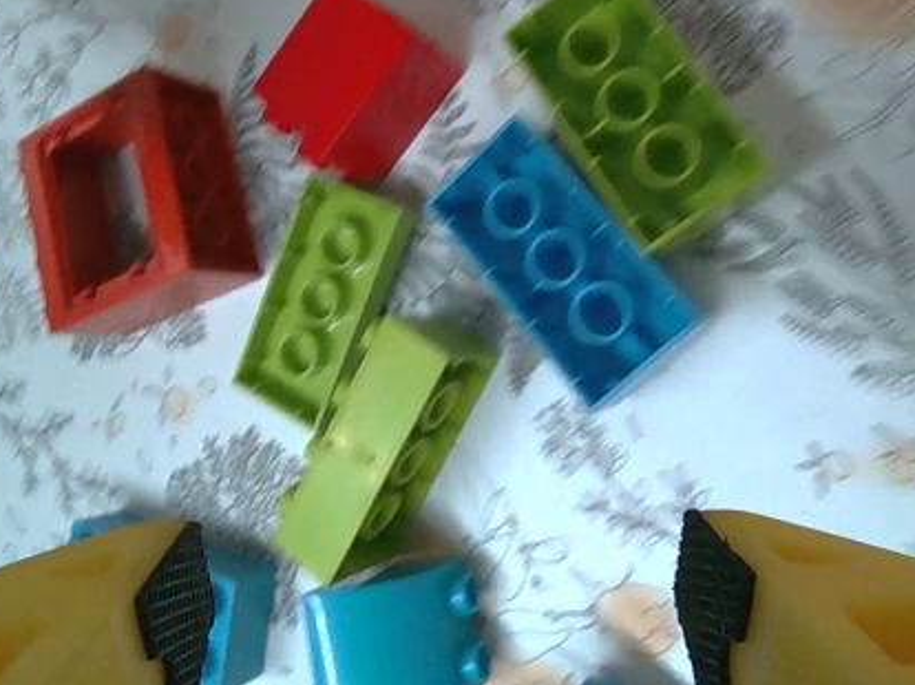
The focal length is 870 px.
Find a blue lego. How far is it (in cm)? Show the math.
Pixel: (595, 303)
Edge pixels: (470, 162), (650, 366)
Span in pixels = sqrt((650 - 470)^2 + (366 - 162)^2) = 272 px
Physical span ≈ 6.3 cm
Depth = focal length * physical span / span in pixels = 870 * 6.3 / 272 = 20.2 cm
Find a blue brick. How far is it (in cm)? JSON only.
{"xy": [242, 580], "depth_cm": 23.3}
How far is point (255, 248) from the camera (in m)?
0.26
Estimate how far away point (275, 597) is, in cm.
24.4
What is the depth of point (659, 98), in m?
0.19
